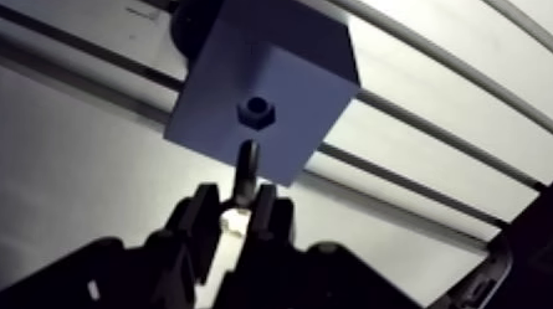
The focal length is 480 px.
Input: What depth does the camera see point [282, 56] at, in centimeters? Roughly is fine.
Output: Around 21 cm
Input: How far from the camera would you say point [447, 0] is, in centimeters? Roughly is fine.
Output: Around 26 cm
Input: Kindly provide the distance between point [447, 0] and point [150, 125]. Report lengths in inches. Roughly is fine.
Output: Around 8 in
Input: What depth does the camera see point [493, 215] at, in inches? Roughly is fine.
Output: Around 15 in
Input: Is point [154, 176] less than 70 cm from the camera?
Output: Yes
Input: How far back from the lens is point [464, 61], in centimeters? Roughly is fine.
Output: Around 29 cm
